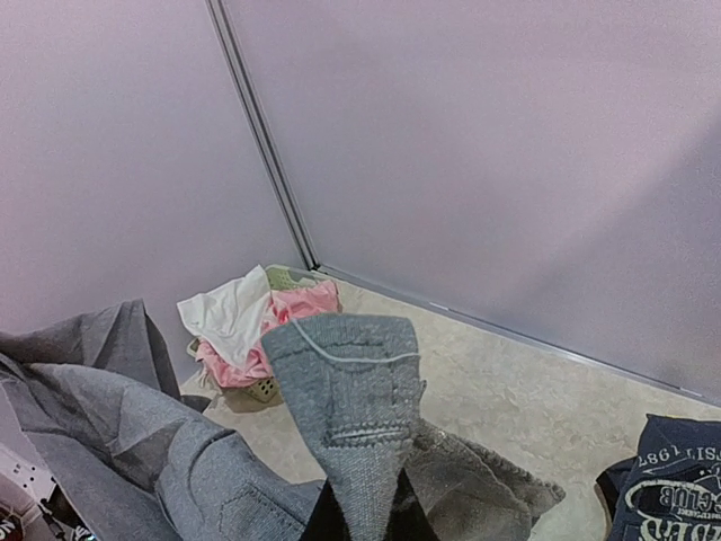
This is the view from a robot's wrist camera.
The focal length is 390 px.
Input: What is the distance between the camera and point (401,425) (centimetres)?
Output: About 7 cm
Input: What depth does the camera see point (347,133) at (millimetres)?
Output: About 663 mm
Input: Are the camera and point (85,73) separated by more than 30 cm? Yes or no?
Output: Yes
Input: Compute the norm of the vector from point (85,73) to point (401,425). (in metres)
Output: About 0.77 m
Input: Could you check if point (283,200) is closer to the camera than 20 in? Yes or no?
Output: No
